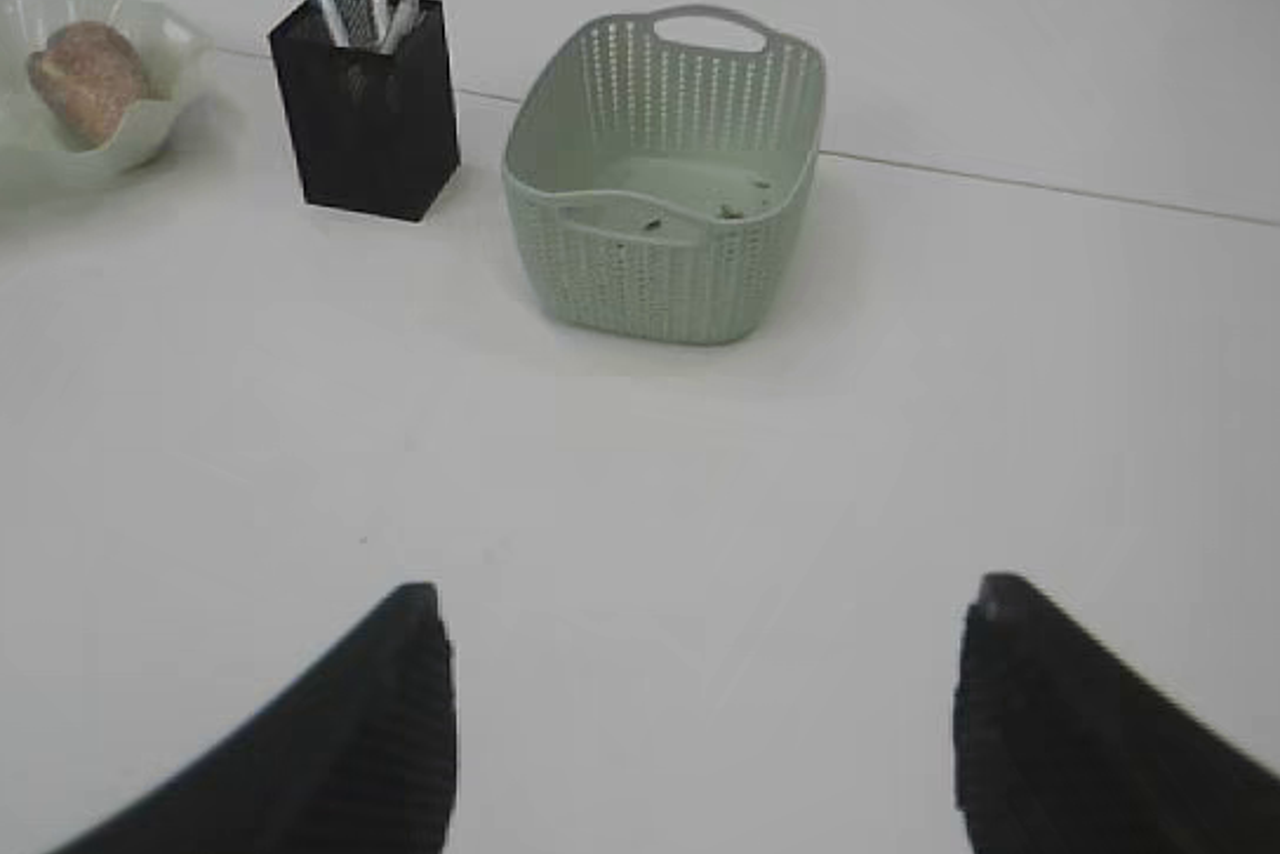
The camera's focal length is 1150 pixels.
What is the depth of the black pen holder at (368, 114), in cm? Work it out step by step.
Actual size ~ 9.2 cm
Edges: (285, 112), (449, 94)
Size in pixels = sqrt((449 - 285)**2 + (112 - 94)**2) = 165 px
Distance from the camera = focal length * actual size / size in pixels = 1150 * 9.2 / 165 = 64.1 cm
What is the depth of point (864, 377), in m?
0.597
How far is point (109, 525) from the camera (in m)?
0.504
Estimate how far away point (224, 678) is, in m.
0.451
